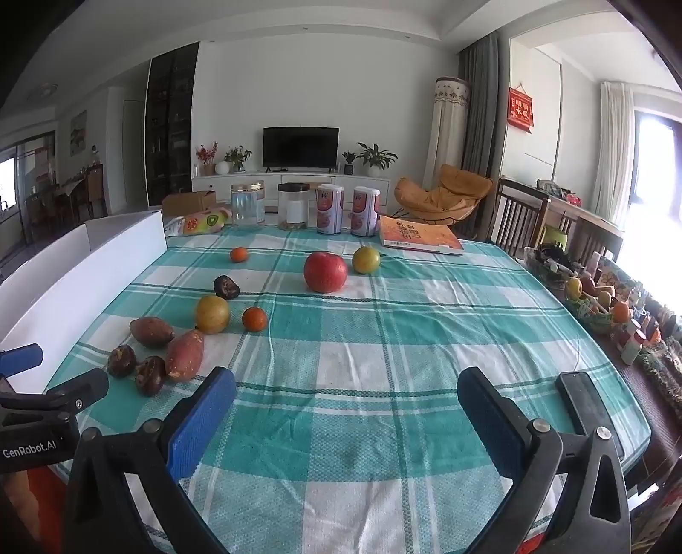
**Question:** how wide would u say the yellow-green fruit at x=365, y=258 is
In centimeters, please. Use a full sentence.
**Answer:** A gripper closing on the yellow-green fruit at x=365, y=258 needs an opening of about 5cm.

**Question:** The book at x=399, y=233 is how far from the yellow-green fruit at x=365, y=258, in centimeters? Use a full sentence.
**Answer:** From the yellow-green fruit at x=365, y=258 to the book at x=399, y=233 it is 20cm.

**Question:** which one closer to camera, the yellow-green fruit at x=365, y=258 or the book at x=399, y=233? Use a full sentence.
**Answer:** Of the yellow-green fruit at x=365, y=258 and the book at x=399, y=233, the shallower in depth is the yellow-green fruit.

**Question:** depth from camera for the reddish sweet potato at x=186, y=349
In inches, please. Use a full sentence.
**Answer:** Looking through the camera, the reddish sweet potato at x=186, y=349 is about 9in away.

